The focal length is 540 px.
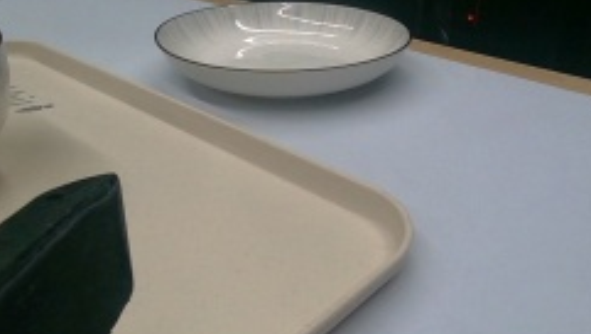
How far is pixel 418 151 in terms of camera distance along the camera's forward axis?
28.8 centimetres

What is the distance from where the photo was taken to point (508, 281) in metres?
0.20

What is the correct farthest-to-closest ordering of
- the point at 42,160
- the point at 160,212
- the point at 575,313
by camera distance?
the point at 42,160, the point at 160,212, the point at 575,313

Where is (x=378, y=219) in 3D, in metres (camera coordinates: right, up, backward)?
(0.035, -0.022, -0.221)

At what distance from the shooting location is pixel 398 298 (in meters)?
0.19

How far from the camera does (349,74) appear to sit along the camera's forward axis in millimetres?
323

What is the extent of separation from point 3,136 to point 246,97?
0.14 metres

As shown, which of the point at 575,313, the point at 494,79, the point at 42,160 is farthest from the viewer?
the point at 494,79

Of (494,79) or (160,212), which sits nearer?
(160,212)

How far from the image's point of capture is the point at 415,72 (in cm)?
39.8

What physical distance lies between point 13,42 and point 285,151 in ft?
0.92

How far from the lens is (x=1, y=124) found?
0.25 meters

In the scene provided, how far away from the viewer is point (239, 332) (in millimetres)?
176

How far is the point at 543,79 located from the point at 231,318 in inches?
14.62

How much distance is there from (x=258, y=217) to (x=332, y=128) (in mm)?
99

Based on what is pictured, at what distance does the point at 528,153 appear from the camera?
11.22 inches

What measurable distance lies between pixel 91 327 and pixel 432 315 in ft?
0.44

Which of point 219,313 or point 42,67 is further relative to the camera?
point 42,67

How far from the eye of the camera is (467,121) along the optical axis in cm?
32.2

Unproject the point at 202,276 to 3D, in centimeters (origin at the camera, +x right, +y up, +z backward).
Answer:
(-3.4, -4.0, -19.9)

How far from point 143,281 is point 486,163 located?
0.590 feet

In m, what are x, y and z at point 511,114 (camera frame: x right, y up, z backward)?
(0.139, 0.034, -0.332)

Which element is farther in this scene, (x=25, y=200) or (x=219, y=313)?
(x=25, y=200)
